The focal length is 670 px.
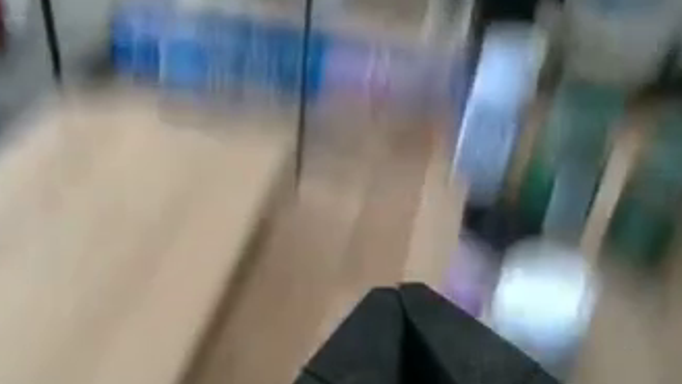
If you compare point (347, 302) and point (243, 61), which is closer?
point (347, 302)

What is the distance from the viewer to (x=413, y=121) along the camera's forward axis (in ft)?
2.013

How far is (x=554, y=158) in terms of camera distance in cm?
46.7

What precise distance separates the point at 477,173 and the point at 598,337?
0.517 ft

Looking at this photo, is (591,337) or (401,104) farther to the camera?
(401,104)

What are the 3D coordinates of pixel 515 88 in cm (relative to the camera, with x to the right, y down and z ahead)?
(12.4, -7.4, 48.2)

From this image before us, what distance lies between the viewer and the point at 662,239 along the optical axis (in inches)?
17.79

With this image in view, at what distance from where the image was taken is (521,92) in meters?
0.483

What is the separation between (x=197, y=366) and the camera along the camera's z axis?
1.265ft

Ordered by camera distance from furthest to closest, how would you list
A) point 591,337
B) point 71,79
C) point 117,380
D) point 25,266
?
point 71,79 → point 591,337 → point 25,266 → point 117,380

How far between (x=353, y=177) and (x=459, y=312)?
17.61 inches

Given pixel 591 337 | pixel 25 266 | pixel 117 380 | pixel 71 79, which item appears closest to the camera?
pixel 117 380

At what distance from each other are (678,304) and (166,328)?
337 millimetres

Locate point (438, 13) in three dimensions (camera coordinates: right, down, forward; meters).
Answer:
(0.108, -0.198, 0.751)

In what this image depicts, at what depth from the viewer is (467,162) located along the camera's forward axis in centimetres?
53.0

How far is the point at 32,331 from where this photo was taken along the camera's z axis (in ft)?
1.121

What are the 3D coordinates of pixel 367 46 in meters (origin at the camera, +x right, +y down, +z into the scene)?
(0.024, -0.129, 0.599)

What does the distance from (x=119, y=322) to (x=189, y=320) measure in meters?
0.037

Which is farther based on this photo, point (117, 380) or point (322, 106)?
point (322, 106)

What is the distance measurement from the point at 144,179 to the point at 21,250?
9.2 cm

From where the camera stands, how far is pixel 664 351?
1.381ft

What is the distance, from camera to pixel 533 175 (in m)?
0.490

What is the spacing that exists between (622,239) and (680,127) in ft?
0.288
